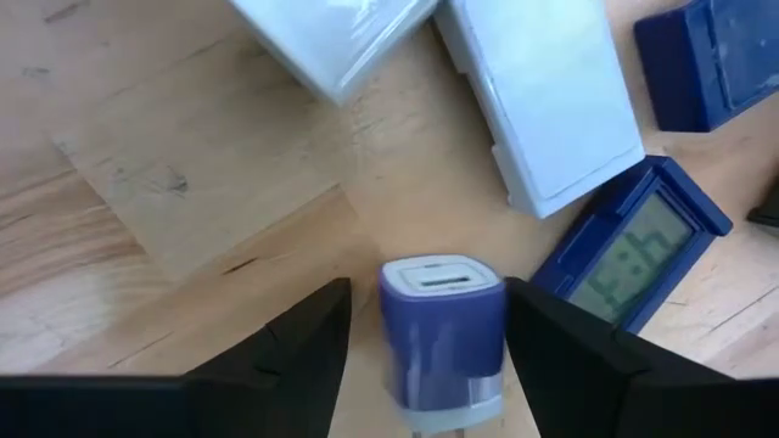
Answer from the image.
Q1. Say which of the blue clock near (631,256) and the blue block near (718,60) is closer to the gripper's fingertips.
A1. the blue clock

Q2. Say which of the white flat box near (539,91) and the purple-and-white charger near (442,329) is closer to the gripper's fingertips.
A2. the purple-and-white charger

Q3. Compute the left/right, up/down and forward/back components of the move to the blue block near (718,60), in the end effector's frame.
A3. 7.2 cm to the right, then 6.0 cm up, then 1.1 cm forward

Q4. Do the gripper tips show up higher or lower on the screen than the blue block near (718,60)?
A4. lower

